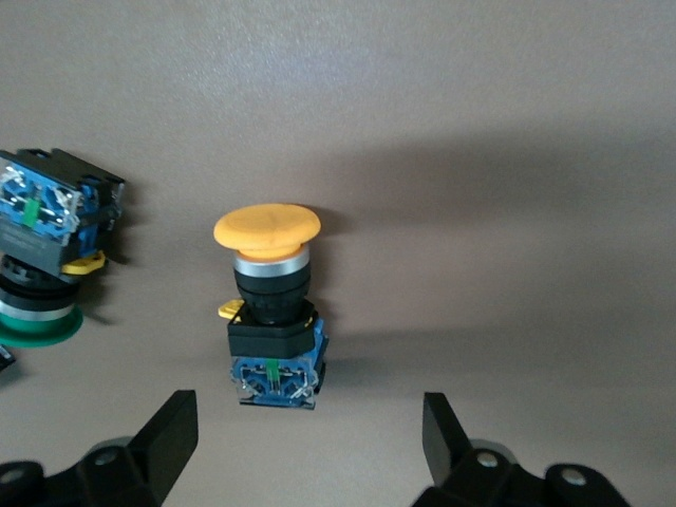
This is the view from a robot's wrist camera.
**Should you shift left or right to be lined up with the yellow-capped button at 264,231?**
left

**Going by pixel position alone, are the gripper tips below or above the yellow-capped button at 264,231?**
below

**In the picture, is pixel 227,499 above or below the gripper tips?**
below

